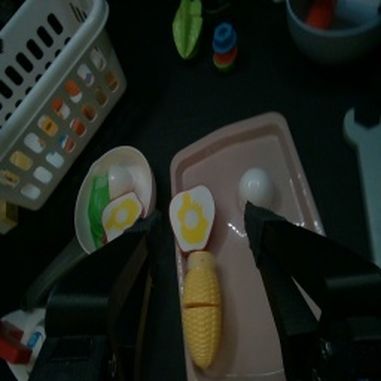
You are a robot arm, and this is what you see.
Side to side, the width of the half egg at x=192, y=217 is about 4.9 cm.
Of the corn at x=203, y=302 and the plate at x=92, y=176, the camera is closer to the corn.
The half egg at x=192, y=217 is at a depth of 26.3 cm.
The distance between the lens and the pink board at x=276, y=164 is 26.7 cm.
